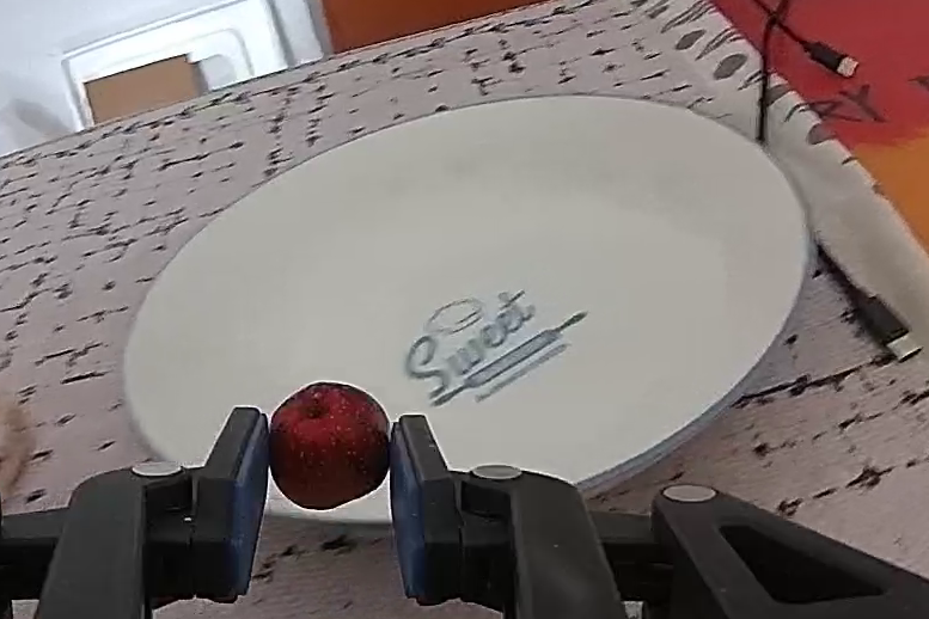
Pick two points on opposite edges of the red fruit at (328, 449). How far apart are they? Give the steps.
Physical size ~ 2.0 cm
Endpoints: (328, 382), (328, 508)
Apparent size = 508 - 382 = 126 px
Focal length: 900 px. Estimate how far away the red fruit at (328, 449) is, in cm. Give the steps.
Depth = focal length * physical size / apparent size = 900 * 2.0 / 126 = 14.3 cm
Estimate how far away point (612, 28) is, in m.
0.46
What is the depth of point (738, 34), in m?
0.40
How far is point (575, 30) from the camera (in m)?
0.47
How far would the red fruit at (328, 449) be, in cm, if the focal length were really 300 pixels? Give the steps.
Depth = focal length * physical size / apparent size = 300 * 2.0 / 126 = 4.8 cm
